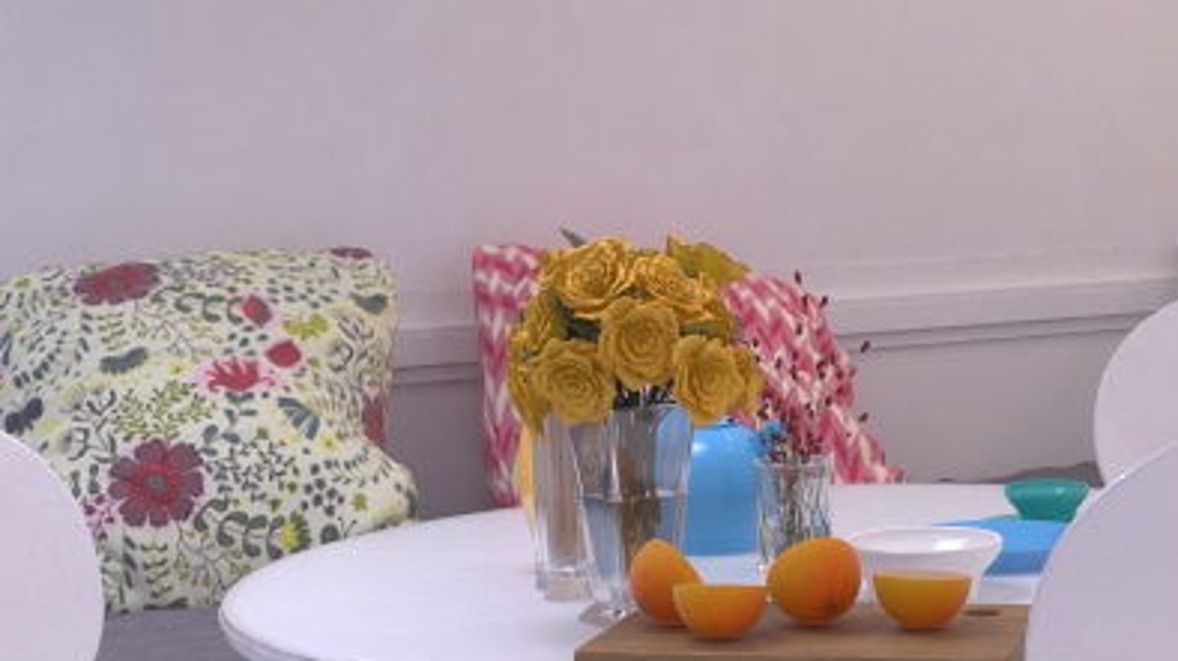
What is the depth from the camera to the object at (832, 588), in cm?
214.1
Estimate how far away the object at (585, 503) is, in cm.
248.4
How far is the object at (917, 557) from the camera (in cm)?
241.6
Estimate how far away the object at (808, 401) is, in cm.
258.3
